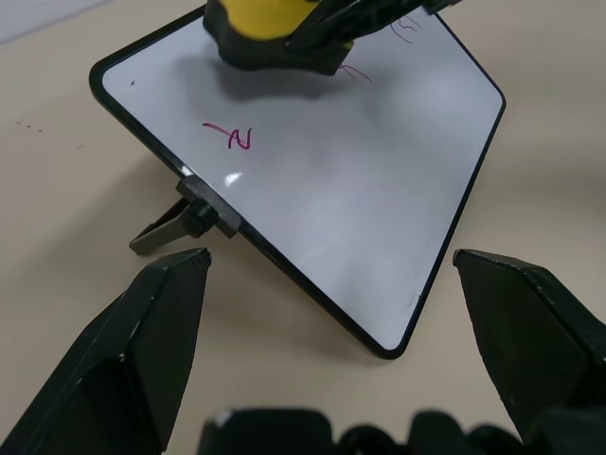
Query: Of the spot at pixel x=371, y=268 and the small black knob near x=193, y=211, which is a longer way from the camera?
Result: The spot at pixel x=371, y=268 is deeper.
